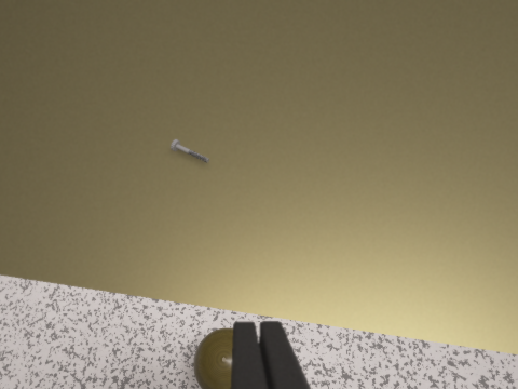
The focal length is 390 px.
Robot self-check: advance 300 millimeters in gripper direction; still short of the bolt?
Answer: no
Based on the hand-eye camera, up or down to aim at the bolt? Answer in a sentence.
Answer: Move up in the image.
What is the depth gap between the gripper fingertips and the point at x=345, y=39, along the approach direction only (millimetres)? Tell me briefly.
Answer: Roughly 206 millimeters ahead of the tips.
Please report the distance between the lens and the ball. Report lengths in millimetres. Tell me briefly.
Answer: Maybe 152 millimeters.
Along the gripper's pointing direction, how far is the fingertip plane from the point at x=398, y=323 (millimetres)? Tell me briefly.
Answer: 79 millimeters forward.
